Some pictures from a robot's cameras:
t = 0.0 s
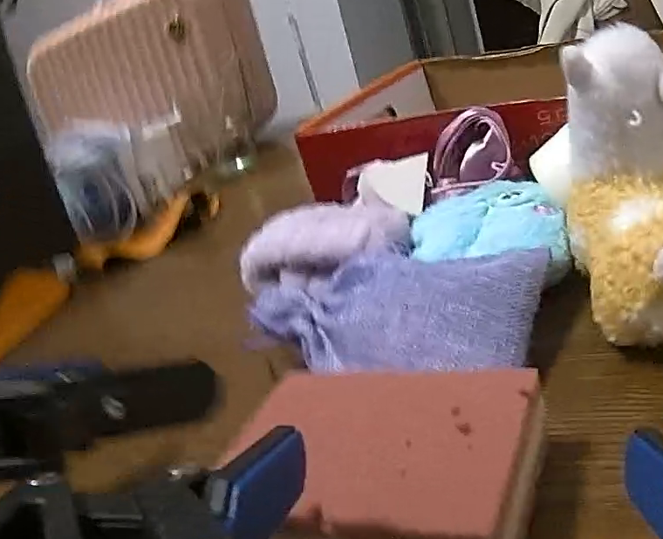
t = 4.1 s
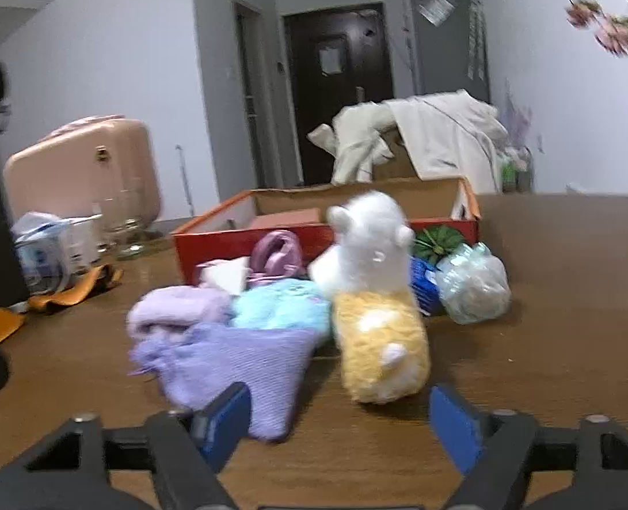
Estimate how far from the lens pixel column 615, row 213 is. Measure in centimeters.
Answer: roughly 57.4 centimeters
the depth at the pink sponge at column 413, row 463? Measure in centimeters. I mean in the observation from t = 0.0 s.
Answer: roughly 18.1 centimeters
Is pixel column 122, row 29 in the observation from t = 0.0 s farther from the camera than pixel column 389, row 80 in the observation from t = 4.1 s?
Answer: no
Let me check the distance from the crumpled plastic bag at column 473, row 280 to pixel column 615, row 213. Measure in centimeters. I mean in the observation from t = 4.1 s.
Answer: roughly 44.8 centimeters
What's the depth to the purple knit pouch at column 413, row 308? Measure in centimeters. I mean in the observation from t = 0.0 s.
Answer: roughly 24.8 centimeters
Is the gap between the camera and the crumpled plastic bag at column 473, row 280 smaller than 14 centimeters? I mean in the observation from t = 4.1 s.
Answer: no
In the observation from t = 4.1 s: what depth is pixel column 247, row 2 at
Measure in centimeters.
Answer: roughly 354.7 centimeters
